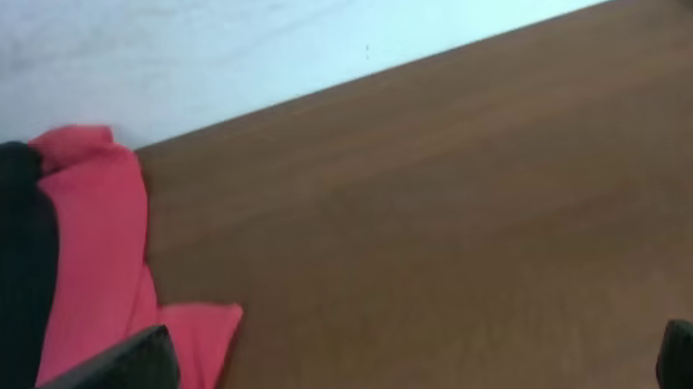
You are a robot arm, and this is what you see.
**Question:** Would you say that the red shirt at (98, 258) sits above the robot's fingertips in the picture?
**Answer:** Yes.

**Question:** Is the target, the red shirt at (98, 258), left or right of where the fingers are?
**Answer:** left

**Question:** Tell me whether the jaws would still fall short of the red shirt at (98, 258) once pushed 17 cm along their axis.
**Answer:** Yes.

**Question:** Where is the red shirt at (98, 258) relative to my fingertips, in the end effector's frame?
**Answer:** 26.6 cm left, 16.9 cm down, 26.2 cm forward.

